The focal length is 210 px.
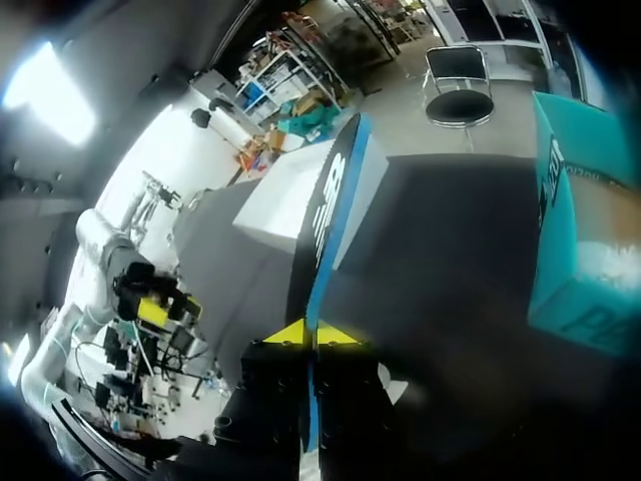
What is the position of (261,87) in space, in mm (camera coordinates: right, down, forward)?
(-971, -2891, 3087)

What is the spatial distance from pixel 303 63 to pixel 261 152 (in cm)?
215.7

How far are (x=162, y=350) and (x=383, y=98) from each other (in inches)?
205.12

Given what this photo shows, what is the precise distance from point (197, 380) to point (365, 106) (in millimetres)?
4167

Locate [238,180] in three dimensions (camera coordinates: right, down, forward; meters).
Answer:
(-1.690, -1.393, 4.421)

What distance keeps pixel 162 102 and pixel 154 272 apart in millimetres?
5043

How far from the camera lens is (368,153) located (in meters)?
0.41

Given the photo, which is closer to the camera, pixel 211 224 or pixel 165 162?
pixel 211 224

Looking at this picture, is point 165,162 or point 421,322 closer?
point 421,322

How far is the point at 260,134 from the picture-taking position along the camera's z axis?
4.40 meters

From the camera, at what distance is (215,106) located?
3607 millimetres

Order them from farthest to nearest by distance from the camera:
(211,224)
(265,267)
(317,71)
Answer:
(317,71)
(211,224)
(265,267)

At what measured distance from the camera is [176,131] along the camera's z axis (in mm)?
3366

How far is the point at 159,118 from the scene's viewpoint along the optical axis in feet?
9.89

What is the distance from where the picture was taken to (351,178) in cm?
9.1

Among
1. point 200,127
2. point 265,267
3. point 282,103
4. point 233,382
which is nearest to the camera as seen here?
point 233,382

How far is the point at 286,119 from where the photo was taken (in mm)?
2802

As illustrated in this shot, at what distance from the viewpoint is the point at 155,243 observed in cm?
334.0

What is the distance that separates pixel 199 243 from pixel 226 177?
3.77 metres

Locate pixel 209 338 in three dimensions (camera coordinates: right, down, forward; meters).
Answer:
(-0.338, 0.309, 0.578)

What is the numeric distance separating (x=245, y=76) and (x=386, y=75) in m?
2.61

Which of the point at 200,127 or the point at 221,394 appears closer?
the point at 221,394

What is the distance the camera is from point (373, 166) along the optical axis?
16.77 inches
